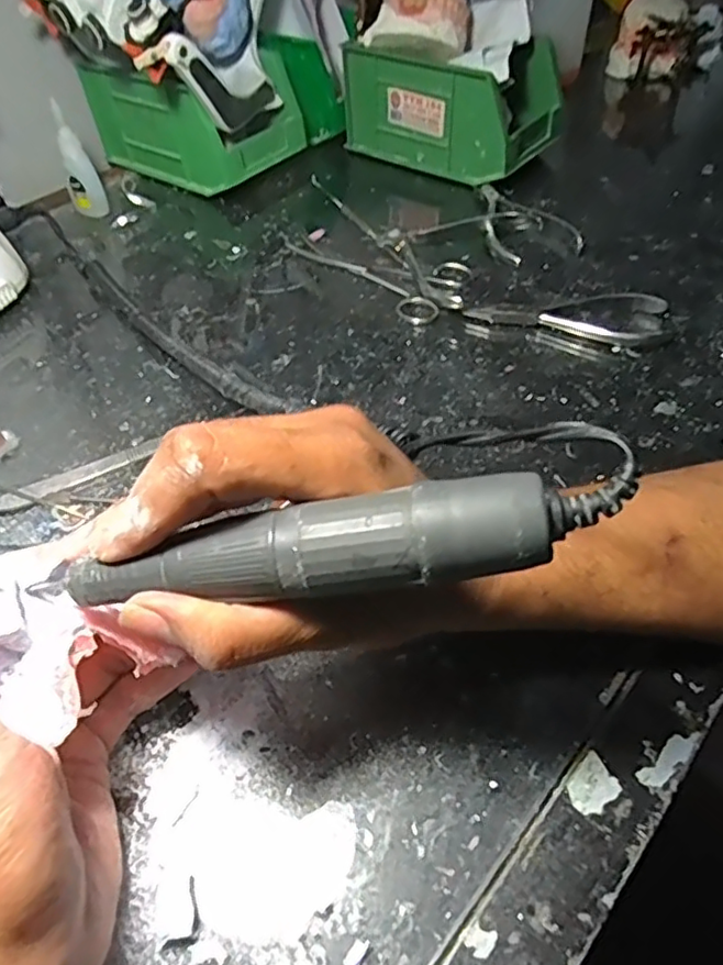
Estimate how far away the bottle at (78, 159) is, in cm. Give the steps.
Opposite edges: (51, 98), (97, 218)
Real span ≈ 10.3 cm
Apparent span = √((97 - 51)² + (218 - 98)²) = 129 px
Focal length ≈ 650 px
Depth = focal length · real span / apparent span = 650 · 10.3 / 129 = 51.9 cm
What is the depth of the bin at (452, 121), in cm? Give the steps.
Opposite edges: (345, 108), (561, 108)
Real span ≈ 18.9 cm
Apparent span = 561 - 345 = 216 px
Depth = focal length · real span / apparent span = 650 · 18.9 / 216 = 56.9 cm
